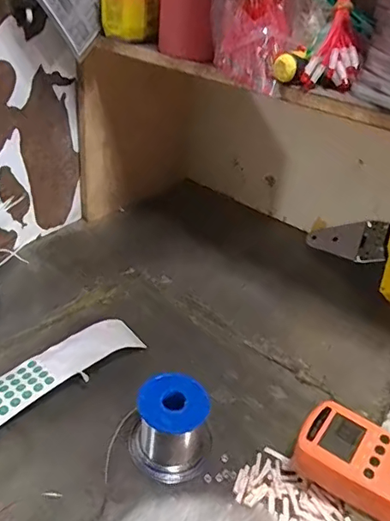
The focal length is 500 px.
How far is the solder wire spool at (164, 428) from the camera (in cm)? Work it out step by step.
Edge pixels: (169, 372), (169, 484)
Actual size ≈ 10.4 cm
Apparent size = 484 - 372 = 112 px
Distance = focal length · actual size / apparent size = 500 · 10.4 / 112 = 46.4 cm
